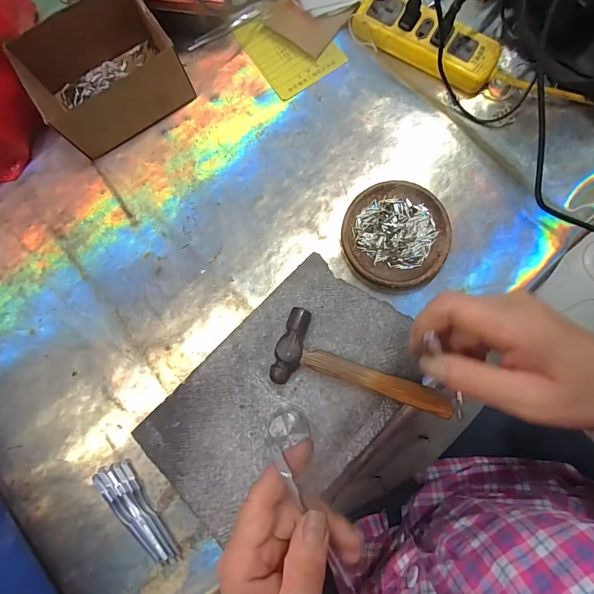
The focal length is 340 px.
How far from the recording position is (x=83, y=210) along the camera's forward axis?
15.72 inches

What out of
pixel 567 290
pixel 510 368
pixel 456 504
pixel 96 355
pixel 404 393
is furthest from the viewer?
pixel 567 290

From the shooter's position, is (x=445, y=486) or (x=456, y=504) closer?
(x=456, y=504)

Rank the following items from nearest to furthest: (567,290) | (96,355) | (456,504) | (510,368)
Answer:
(510,368), (456,504), (96,355), (567,290)

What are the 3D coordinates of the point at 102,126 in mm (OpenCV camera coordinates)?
(-217, -191, 379)

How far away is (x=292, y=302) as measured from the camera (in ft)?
1.037

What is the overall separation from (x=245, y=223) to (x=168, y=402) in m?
0.203

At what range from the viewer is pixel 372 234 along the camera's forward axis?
369mm

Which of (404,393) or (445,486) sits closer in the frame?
(404,393)

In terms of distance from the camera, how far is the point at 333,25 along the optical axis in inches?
15.95

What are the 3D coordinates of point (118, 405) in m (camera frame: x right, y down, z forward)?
(-0.188, 0.114, 0.366)

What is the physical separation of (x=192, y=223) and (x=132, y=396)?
0.651ft

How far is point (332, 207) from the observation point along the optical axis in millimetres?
386

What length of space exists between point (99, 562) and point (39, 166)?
17.19 inches

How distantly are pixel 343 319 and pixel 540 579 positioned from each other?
0.210 metres

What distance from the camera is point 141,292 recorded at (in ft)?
1.250

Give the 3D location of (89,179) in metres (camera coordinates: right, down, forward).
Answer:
(-0.245, -0.139, 0.404)

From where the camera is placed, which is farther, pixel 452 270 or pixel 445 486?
pixel 445 486

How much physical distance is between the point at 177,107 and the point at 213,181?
0.105 m

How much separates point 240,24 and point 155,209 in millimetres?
260

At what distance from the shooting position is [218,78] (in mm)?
418

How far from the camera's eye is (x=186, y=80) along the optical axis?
1.270 ft

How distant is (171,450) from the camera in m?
0.300
